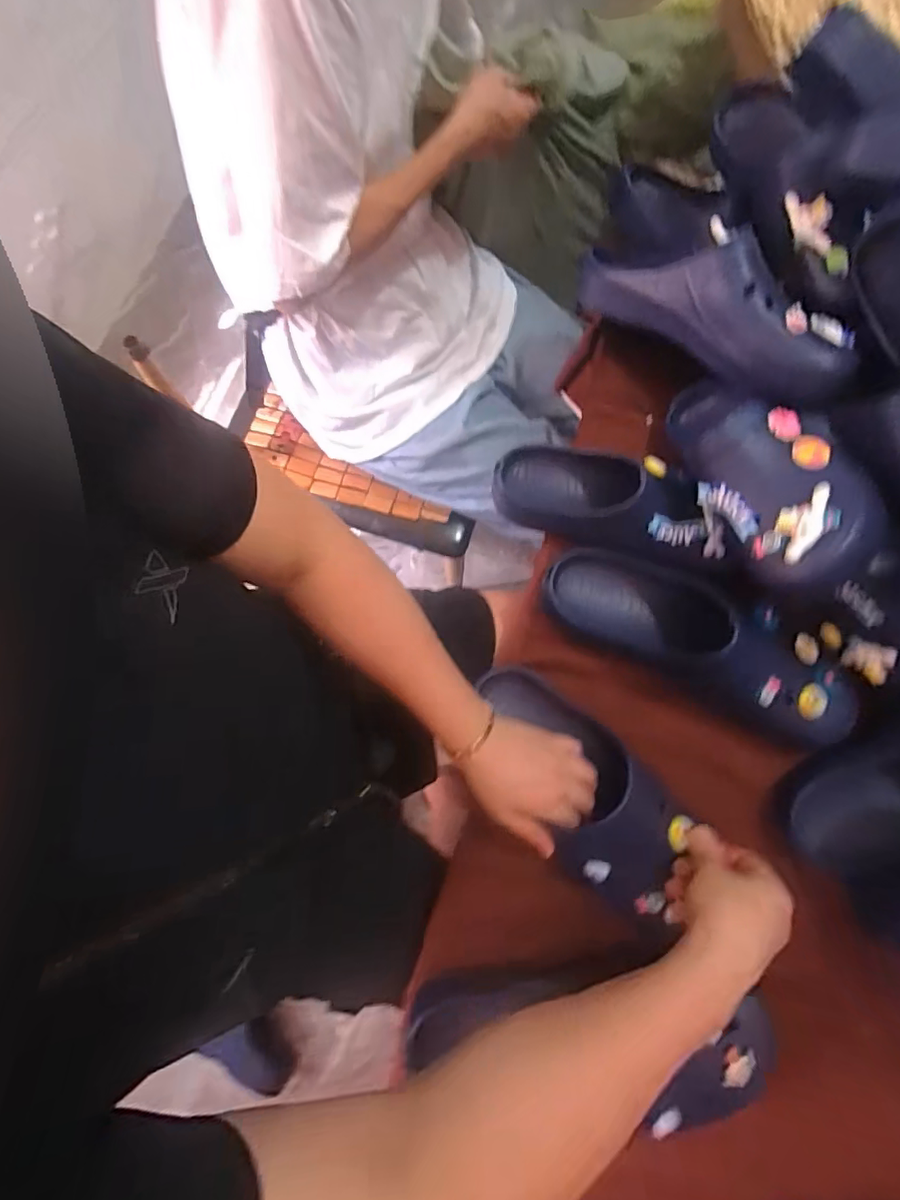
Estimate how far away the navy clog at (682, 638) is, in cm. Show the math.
Edge pixels: (551, 565), (857, 724)
Real size ≈ 33.9 cm
Size in the image = sqrt((857 - 551)^2 + (724 - 565)^2) = 345 px
Focal length ≈ 530 px
Depth = focal length * real size / size in the image = 530 * 33.9 / 345 = 52.1 cm
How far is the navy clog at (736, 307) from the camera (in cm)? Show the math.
Edge pixels: (591, 257), (851, 387)
Real size ≈ 30.6 cm
Size in the image = sqrt((851 - 591)^2 + (387 - 257)^2) = 291 px
Depth = focal length * real size / size in the image = 530 * 30.6 / 291 = 55.7 cm
